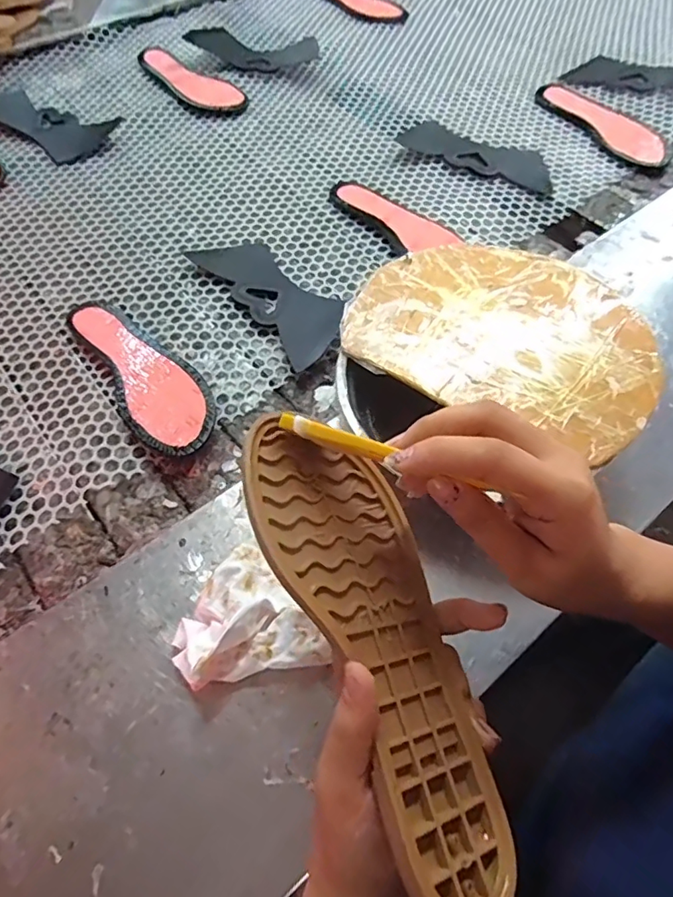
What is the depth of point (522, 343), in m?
0.42
